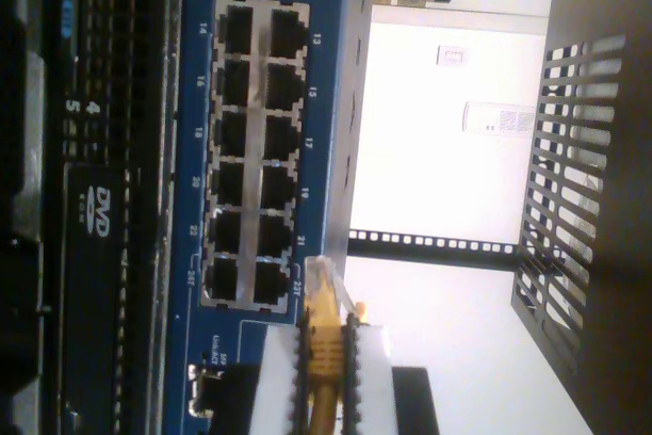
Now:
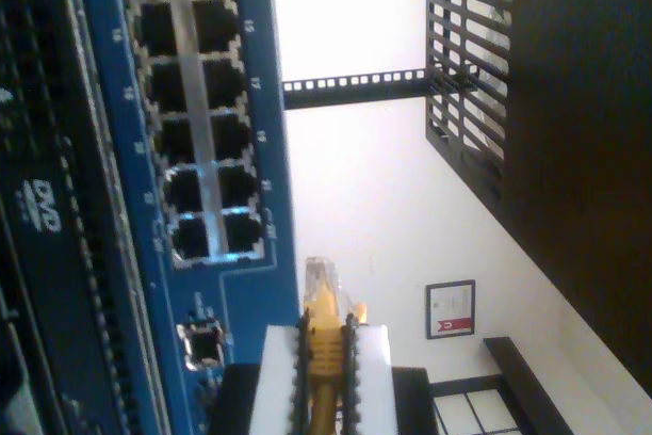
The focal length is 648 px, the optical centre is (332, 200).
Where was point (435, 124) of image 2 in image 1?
[522, 292]
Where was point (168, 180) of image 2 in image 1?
[214, 218]
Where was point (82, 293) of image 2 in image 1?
[111, 304]
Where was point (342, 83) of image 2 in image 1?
[440, 244]
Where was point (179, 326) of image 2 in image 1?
[191, 367]
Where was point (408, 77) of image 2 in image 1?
[504, 250]
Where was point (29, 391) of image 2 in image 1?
[38, 387]
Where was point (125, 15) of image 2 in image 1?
[211, 65]
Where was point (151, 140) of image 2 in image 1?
[208, 177]
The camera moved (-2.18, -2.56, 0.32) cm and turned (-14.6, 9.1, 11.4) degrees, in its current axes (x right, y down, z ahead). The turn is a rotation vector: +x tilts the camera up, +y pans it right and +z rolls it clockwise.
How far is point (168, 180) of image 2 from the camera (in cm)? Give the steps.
In image 1: (214, 218)
Lens distortion: small
Corrected for the turn = (214, 218) rotated by (14.6, -9.1, -11.4) degrees = (89, 84)
Parallax in y = 84 − 180 = -96 px
Pixels from centre = 84 − 200 = -116 px
Depth = (focal length × move down − pixels from centre × move ahead) ÷ parallax = (648 × (-2.56) − (-116) × 0.32) ÷ (-96) = (-1658.88 − (-37.12)) ÷ (-96) = -1621.76 ÷ (-96) = 16.9 cm
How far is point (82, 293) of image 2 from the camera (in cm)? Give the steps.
In image 1: (111, 304)
Lens distortion: small
Corrected for the turn = (111, 304) rotated by (14.6, -9.1, -11.4) degrees = (4, 194)
Parallax in y = 194 − 293 = -99 px
Pixels from centre = 194 − 200 = -6 px
Depth = (focal length × move down − pixels from centre × move ahead) ÷ parallax = (648 × (-2.56) − (-6) × 0.32) ÷ (-99) = (-1658.88 − (-1.92)) ÷ (-99) = -1656.96 ÷ (-99) = 16.7 cm
